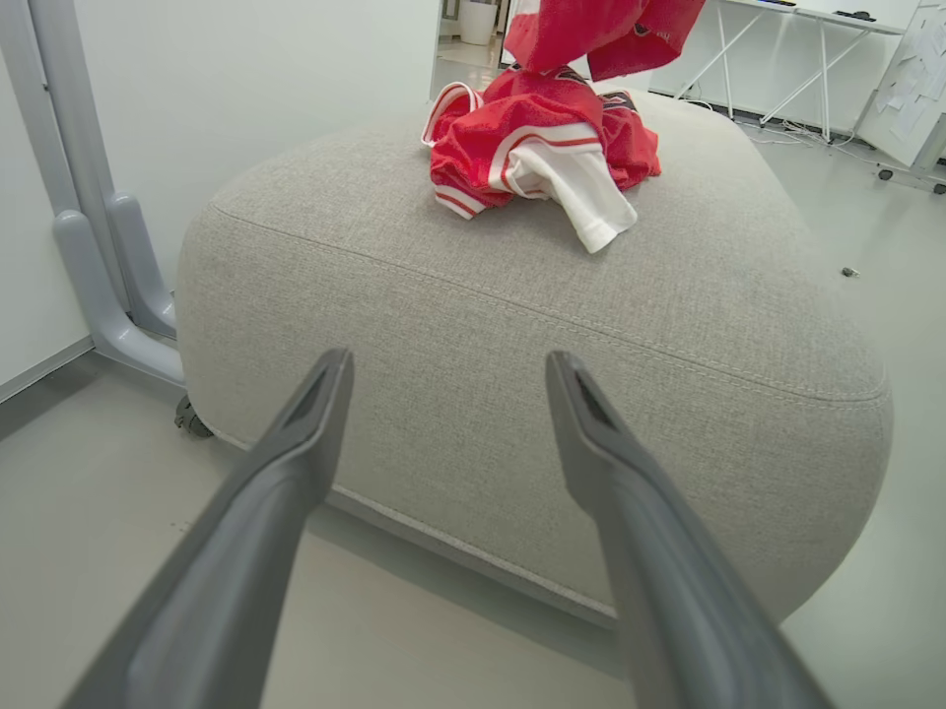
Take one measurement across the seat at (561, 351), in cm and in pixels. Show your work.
Real span ≈ 52.9 cm
Edges: (178, 342), (882, 360)
Span in pixels = √((882 - 178)² + (360 - 342)²) = 704 px
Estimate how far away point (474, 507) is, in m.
0.364
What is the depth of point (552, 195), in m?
0.330
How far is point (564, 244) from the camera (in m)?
0.334
